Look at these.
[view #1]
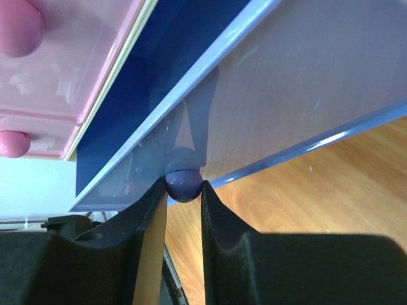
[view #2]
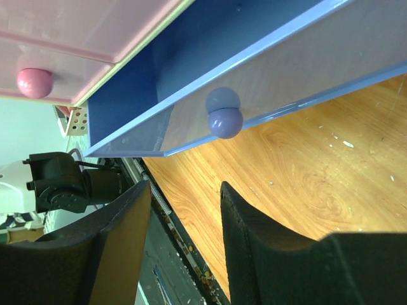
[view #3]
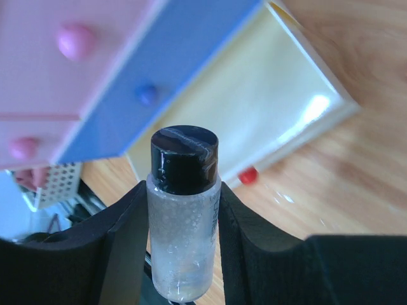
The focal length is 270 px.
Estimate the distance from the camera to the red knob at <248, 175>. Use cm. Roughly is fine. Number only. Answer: 27
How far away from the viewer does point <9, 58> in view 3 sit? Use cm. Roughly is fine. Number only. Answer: 14
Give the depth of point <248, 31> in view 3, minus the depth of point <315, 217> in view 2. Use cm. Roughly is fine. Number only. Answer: 6
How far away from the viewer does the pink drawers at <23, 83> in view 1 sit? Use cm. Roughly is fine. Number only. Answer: 13
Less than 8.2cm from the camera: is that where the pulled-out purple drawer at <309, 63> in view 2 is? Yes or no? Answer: no
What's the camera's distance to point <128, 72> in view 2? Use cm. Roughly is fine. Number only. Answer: 25
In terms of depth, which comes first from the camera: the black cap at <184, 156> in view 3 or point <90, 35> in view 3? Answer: black cap at <184, 156> in view 3
